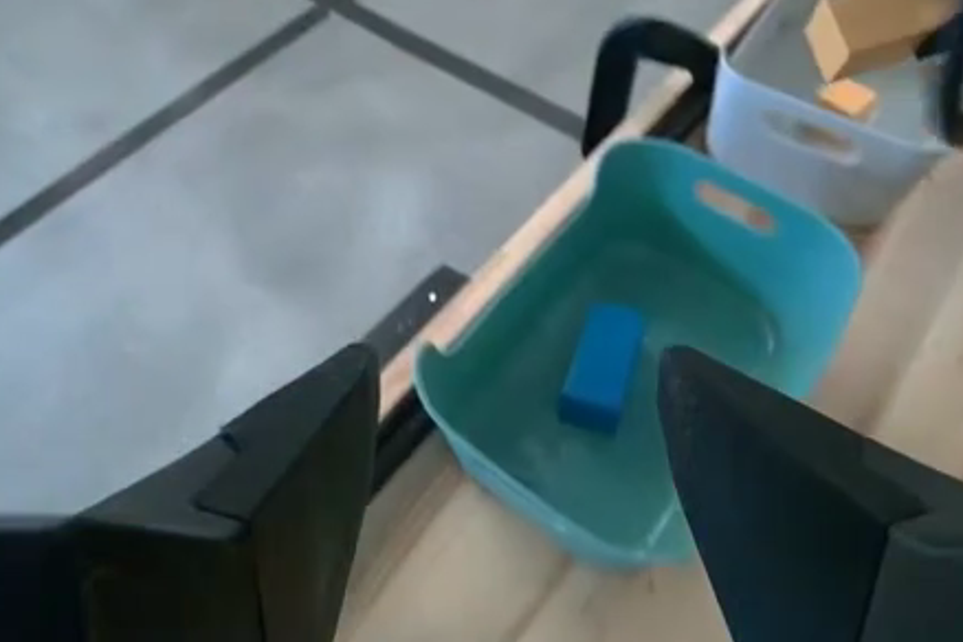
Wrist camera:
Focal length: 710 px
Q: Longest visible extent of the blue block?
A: 2.6 in
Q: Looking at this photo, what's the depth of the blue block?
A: 14.4 in
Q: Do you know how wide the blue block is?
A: 1.2 in
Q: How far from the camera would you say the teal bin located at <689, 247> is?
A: 16.4 in
